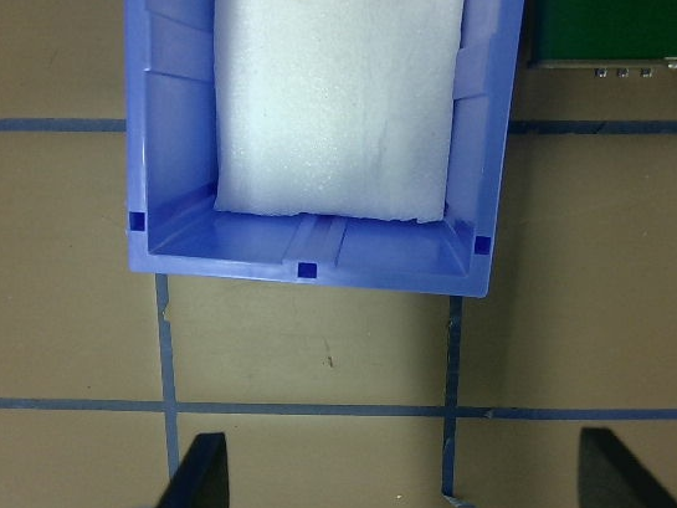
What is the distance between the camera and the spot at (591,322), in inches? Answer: 18.2 in
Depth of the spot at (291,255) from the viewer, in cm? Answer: 33.4 cm
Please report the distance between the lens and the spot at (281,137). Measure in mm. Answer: 398 mm
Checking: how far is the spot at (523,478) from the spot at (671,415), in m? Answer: 0.135 m
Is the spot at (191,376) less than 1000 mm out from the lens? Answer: Yep
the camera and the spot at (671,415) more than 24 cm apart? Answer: Yep
